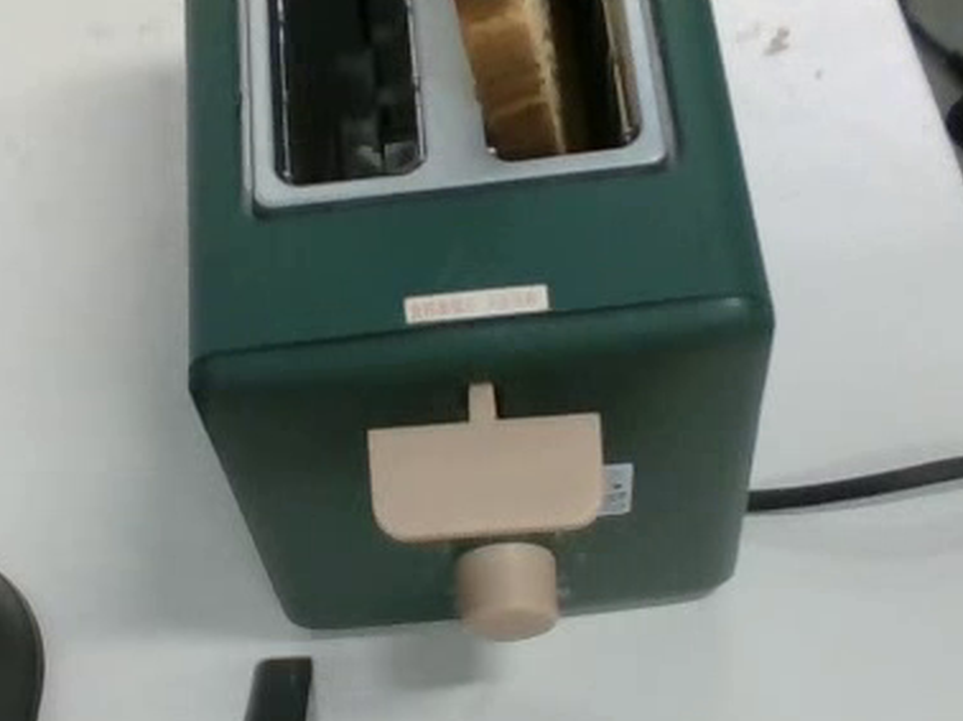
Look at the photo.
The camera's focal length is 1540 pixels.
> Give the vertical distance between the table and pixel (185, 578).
~0.0in
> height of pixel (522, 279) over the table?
~6.3in
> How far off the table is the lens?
~17.0in
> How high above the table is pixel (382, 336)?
~6.2in
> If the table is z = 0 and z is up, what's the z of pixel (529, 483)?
~5.7in
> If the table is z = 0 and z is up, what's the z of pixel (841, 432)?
~0.0in
